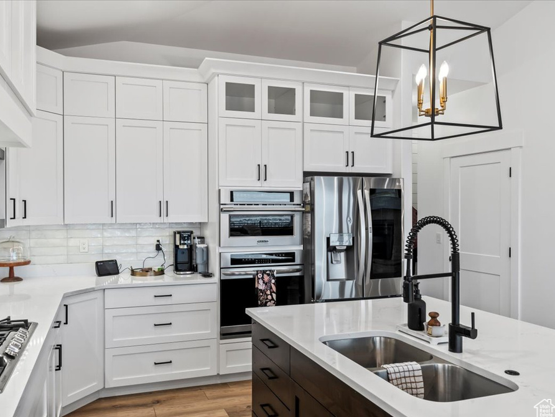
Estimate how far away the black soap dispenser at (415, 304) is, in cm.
182.9
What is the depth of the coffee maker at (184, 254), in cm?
387.5
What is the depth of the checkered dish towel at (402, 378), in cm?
153.7
